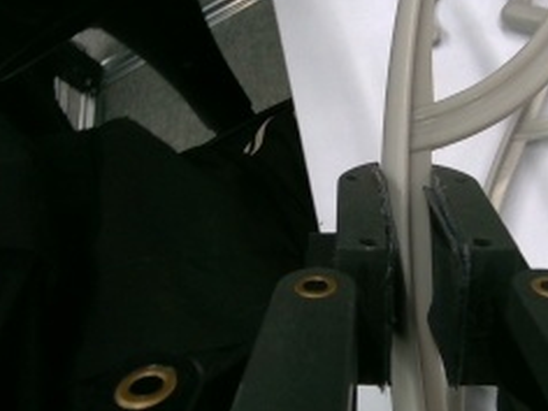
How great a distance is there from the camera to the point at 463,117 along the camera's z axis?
0.097 m

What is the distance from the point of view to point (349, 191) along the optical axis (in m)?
0.103

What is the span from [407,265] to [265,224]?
0.763 feet

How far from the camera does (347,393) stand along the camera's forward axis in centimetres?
5.4

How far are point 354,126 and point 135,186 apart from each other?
6.62 inches

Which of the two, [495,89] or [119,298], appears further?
[119,298]

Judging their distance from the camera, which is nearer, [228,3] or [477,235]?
[477,235]

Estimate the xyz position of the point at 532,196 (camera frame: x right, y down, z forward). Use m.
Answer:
(0.108, -0.004, 0.197)

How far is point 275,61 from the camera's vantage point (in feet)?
4.293

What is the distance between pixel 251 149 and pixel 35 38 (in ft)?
0.668

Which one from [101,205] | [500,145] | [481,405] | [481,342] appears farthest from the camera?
[101,205]

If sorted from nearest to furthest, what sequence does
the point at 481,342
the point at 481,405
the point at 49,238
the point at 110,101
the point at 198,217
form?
the point at 481,342, the point at 481,405, the point at 49,238, the point at 198,217, the point at 110,101

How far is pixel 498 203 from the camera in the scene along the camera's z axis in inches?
7.79

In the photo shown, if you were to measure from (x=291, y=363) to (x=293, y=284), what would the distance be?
0.016 m

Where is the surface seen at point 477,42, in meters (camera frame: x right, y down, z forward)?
(0.102, -0.082, 0.237)

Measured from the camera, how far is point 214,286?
30.2 cm

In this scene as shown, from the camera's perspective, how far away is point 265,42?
4.442 ft

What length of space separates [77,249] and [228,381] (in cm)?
29.7

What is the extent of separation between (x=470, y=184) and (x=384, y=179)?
0.062 feet

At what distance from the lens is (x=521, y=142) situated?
0.199 meters

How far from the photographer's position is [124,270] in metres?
0.322

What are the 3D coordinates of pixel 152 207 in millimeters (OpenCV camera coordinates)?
(-77, 1, 343)

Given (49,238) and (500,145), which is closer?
(500,145)
